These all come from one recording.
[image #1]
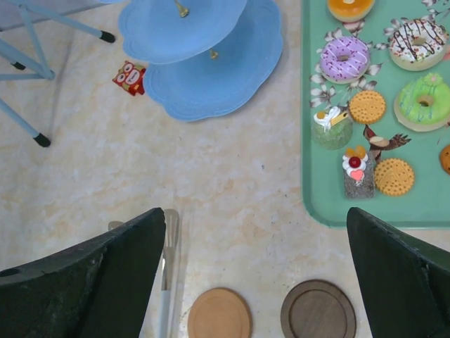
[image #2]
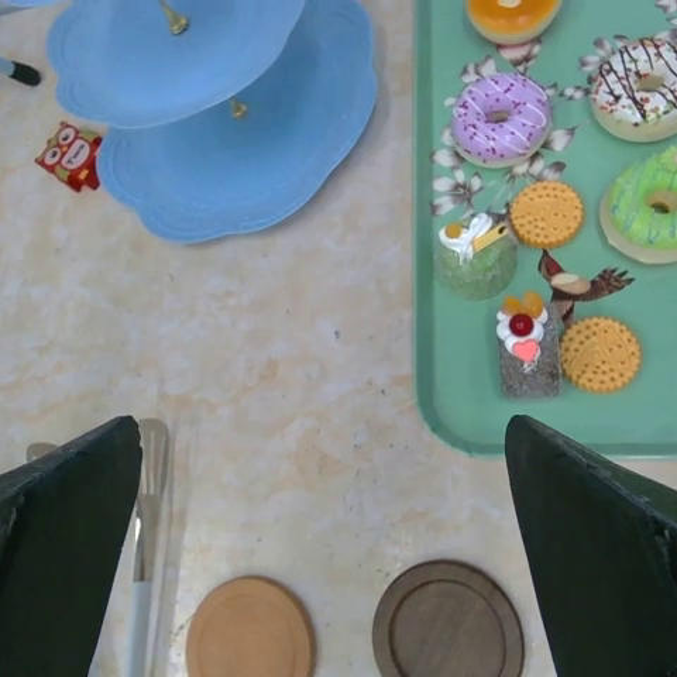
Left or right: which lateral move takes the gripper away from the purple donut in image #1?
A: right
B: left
B
